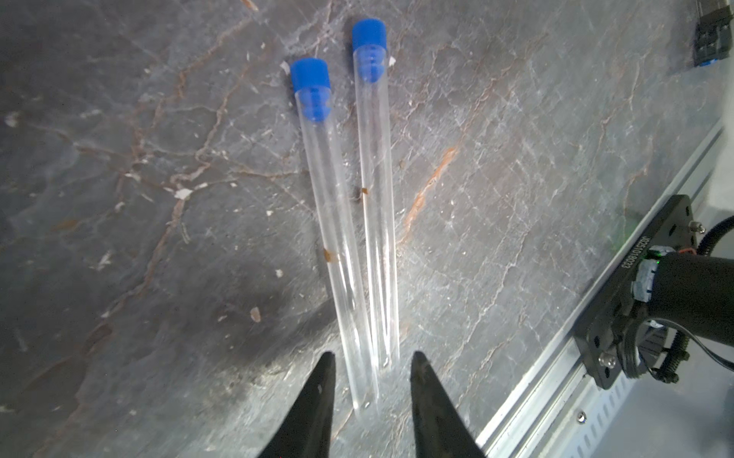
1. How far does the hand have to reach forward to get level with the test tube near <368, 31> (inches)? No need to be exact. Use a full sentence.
The fingertips would draw even with the test tube near <368, 31> after a forward move of 3 in.
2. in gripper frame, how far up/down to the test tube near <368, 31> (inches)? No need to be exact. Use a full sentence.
The TCP, moving up or down in the gripper's frame to center on the test tube near <368, 31>, needs to go 4 in up.
